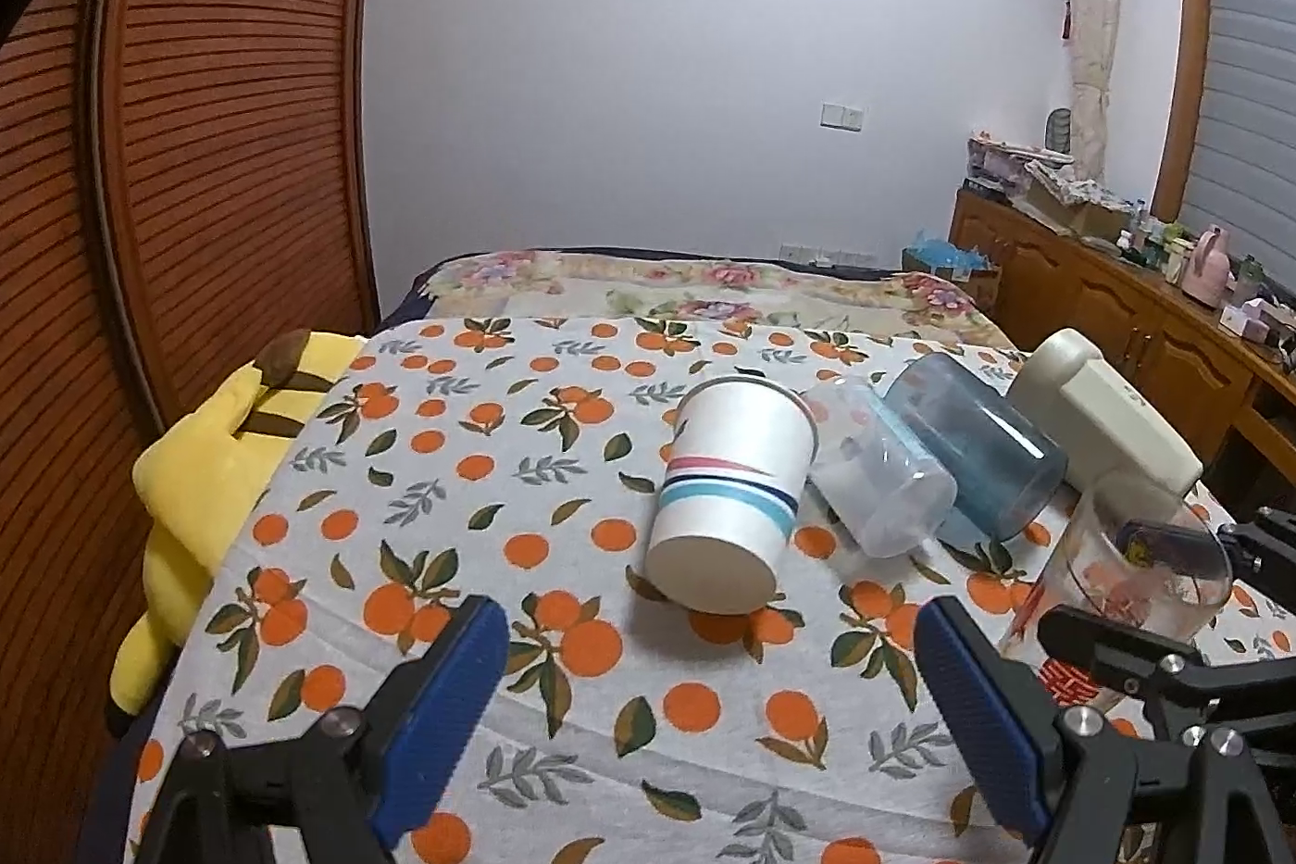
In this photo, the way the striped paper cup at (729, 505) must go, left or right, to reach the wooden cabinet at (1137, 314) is right.
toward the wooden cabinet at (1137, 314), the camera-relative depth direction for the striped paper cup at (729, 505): farther
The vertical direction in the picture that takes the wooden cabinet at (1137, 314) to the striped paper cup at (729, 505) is down.
